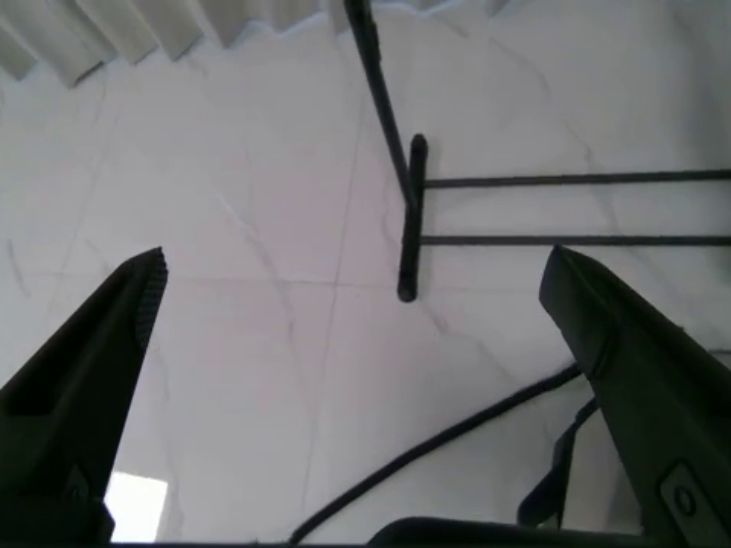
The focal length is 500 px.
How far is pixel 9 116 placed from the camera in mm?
1546

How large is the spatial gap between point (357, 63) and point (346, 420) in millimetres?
921

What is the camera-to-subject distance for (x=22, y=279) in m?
1.27

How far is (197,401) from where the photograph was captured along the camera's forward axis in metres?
1.05

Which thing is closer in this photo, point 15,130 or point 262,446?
point 262,446

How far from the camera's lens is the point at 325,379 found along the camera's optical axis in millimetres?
1021

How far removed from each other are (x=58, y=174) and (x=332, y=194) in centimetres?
87.2

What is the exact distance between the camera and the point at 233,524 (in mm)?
941

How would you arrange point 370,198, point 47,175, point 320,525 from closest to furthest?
point 320,525
point 370,198
point 47,175

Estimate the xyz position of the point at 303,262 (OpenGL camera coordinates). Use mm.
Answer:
(-143, 26, -1133)

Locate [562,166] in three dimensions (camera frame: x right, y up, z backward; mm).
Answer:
(416, 228, -1100)

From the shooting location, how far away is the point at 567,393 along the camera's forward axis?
928mm

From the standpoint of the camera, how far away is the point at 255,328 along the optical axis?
3.585 feet

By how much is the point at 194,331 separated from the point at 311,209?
1.304 feet

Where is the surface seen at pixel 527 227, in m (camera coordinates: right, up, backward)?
(0.332, 0.096, -1.063)

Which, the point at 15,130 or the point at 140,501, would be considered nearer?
the point at 140,501

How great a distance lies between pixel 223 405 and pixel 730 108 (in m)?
1.21

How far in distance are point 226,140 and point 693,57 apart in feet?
3.61

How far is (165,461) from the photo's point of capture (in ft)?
3.30

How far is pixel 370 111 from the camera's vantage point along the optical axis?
1.25 meters

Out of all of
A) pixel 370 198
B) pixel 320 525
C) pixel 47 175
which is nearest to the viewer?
pixel 320 525

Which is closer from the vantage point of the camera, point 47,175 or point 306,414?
point 306,414

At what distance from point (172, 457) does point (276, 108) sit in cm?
91.1
